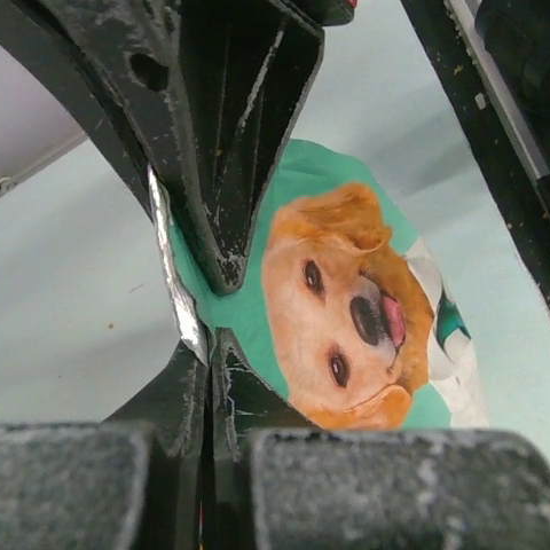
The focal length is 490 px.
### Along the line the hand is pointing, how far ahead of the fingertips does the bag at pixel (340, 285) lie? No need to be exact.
0.05 metres.

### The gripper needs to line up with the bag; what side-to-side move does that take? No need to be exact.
0.05 metres to the right.

